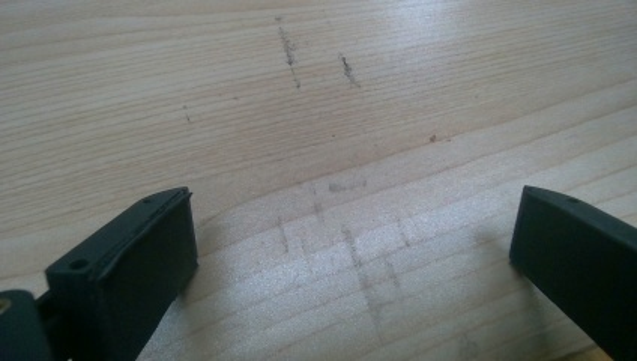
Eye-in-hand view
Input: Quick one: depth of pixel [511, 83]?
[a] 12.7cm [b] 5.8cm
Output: [a]
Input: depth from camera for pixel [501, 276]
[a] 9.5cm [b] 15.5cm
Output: [a]
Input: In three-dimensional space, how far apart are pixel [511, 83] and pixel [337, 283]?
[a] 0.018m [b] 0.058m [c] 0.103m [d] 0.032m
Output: [c]
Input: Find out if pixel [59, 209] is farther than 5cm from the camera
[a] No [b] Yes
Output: [b]
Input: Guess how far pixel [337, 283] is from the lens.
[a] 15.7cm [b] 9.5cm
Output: [b]
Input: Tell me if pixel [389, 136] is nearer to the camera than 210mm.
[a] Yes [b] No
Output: [a]
